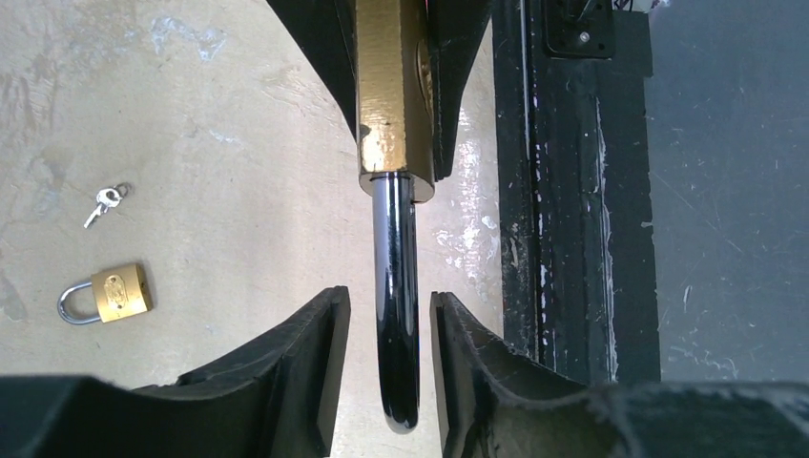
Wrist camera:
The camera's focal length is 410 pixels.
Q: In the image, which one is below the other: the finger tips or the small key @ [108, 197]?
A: the finger tips
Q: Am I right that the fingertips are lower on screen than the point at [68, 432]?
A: no
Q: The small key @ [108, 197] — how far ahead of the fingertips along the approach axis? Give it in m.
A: approximately 0.145 m
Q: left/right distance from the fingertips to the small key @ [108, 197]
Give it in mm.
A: 222 mm to the left
